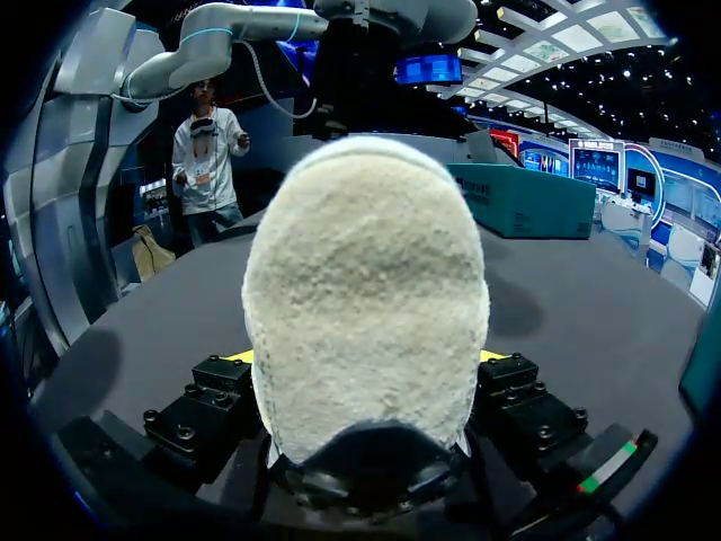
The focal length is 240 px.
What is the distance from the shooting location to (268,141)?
2311 mm

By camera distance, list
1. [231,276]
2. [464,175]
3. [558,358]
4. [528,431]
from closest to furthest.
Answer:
[528,431] < [558,358] < [231,276] < [464,175]

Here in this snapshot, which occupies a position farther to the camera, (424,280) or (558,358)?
(558,358)

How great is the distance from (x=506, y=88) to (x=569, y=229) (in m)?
6.235

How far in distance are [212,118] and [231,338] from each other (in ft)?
5.610

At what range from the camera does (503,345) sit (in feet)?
0.495

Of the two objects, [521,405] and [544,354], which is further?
[544,354]

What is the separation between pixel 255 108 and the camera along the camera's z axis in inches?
87.05

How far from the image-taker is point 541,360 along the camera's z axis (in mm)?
128

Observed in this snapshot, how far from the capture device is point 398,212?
5.3 centimetres

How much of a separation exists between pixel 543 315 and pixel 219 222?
161.6 centimetres

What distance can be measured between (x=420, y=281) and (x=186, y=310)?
25.3 cm

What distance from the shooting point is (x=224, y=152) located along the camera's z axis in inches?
50.62

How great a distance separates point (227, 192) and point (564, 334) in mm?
1688

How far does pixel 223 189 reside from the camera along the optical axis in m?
1.312

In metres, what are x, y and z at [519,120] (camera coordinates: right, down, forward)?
(3.855, -3.489, 4.285)

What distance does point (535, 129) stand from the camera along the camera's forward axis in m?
4.294

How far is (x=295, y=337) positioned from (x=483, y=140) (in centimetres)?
94.3

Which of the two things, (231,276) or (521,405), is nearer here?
(521,405)

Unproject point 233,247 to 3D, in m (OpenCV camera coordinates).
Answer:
(-0.239, -0.022, 0.388)

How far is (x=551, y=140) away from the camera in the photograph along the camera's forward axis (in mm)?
4053

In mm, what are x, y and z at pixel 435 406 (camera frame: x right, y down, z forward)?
(18, 39, 52)

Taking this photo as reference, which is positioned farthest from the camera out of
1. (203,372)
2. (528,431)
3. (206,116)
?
(206,116)
